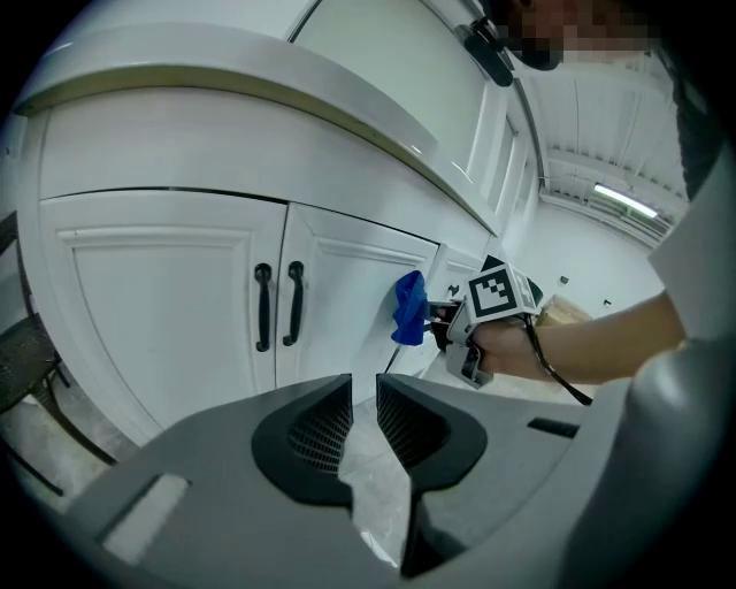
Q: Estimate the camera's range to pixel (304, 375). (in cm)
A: It's roughly 28.2 cm from the lens.
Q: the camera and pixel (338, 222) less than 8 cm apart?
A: no
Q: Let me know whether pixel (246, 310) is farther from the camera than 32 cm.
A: no
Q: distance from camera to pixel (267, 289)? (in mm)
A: That's 175 mm.
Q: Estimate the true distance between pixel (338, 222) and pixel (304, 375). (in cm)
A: Roughly 26.1 cm in a straight line.
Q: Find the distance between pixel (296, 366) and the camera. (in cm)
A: The camera is 26.0 cm from pixel (296, 366).
